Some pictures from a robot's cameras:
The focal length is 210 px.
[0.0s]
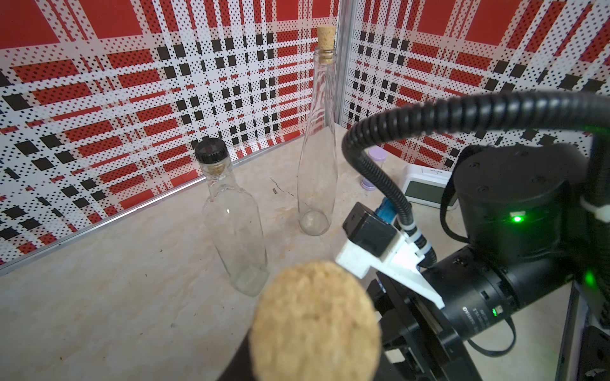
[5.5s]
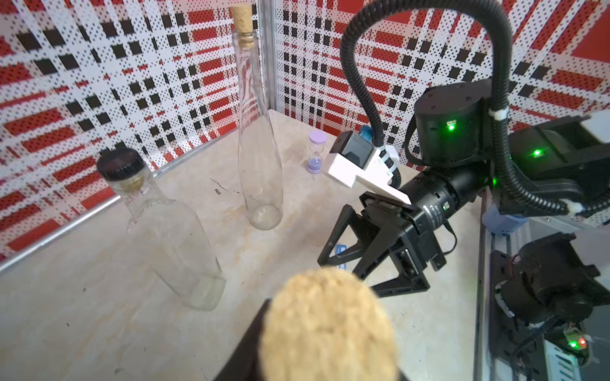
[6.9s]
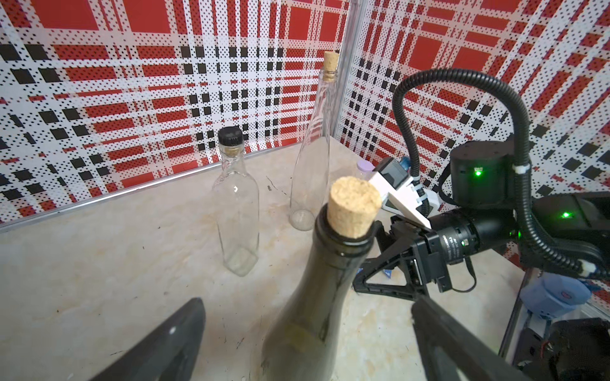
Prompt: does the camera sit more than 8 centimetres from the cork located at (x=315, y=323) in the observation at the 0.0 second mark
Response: no

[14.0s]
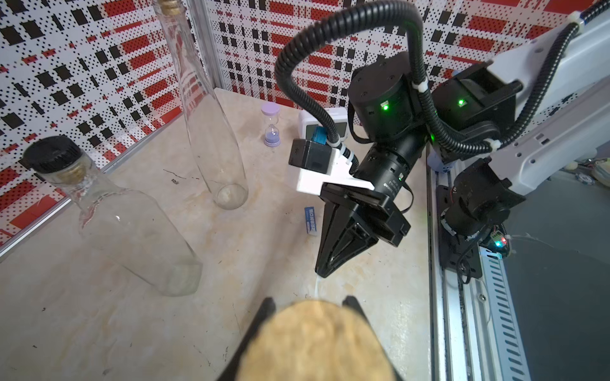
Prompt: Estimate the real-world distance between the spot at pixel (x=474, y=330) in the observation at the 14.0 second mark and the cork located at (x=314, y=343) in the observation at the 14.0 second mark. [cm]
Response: I'd say 41.3 centimetres.

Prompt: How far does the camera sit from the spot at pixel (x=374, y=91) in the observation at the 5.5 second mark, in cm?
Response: About 60.6 centimetres.

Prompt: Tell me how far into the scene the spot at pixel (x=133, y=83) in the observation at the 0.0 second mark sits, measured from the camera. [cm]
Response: It's about 41.8 centimetres away.

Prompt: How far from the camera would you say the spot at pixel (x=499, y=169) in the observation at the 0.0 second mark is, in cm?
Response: Close to 15.0 centimetres.

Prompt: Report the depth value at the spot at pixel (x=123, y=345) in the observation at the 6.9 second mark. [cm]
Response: 30.9 centimetres, roughly.

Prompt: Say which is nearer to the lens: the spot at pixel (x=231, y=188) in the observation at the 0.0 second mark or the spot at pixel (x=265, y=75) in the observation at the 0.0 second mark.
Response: The spot at pixel (x=231, y=188) in the observation at the 0.0 second mark, I think.

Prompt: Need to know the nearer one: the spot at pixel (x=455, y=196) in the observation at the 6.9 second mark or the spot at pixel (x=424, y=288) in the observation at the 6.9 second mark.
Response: The spot at pixel (x=424, y=288) in the observation at the 6.9 second mark is closer.

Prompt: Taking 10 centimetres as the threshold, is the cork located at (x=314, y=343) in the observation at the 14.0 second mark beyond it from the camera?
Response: no

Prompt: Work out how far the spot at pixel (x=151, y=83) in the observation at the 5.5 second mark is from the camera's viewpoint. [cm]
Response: Close to 48.4 centimetres.

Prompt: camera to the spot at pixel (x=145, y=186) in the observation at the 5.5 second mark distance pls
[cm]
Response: About 18.6 centimetres from the camera.

